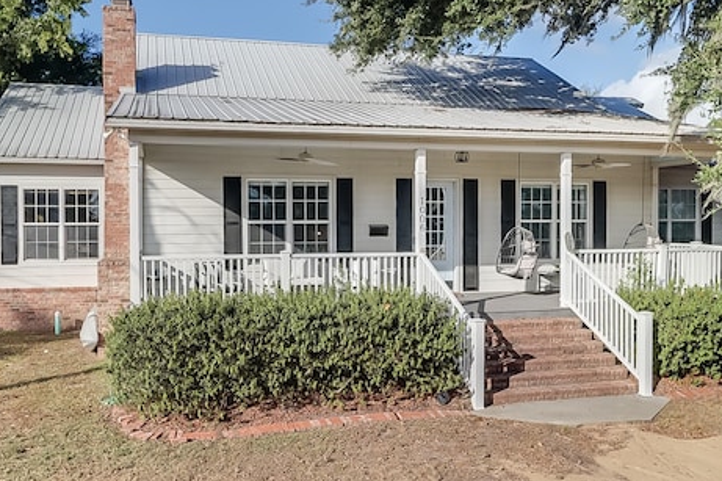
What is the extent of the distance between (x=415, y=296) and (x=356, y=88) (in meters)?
6.87

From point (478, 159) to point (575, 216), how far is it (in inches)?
96.0

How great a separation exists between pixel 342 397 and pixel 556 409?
2.45 meters

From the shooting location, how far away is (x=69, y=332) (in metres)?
12.2

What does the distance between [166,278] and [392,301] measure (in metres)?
3.03

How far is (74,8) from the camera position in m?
16.5

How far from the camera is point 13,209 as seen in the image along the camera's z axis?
12233 millimetres

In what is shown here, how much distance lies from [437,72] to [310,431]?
10654 mm

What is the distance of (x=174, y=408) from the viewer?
6.44m

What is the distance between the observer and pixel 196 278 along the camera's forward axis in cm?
829

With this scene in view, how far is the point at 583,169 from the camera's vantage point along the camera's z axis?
12439 millimetres

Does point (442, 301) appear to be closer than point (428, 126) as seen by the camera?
Yes

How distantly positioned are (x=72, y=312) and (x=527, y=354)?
9.23 m

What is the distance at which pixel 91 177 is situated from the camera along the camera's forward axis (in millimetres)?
12691

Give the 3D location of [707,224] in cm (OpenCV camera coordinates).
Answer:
(745, -33, 1361)

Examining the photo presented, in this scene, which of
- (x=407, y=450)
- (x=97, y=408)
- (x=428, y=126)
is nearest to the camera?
(x=407, y=450)

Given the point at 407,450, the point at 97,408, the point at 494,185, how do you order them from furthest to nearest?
the point at 494,185 → the point at 97,408 → the point at 407,450

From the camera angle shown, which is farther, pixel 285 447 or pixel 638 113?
pixel 638 113

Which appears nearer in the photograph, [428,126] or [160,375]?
[160,375]

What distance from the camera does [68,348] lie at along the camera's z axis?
34.7ft

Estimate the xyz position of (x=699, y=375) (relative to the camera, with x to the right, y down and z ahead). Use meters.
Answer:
(4.47, 1.78, 8.31)

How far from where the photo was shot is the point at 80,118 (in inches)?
556

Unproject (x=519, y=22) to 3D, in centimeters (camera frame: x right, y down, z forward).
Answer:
(297, -410, 1184)
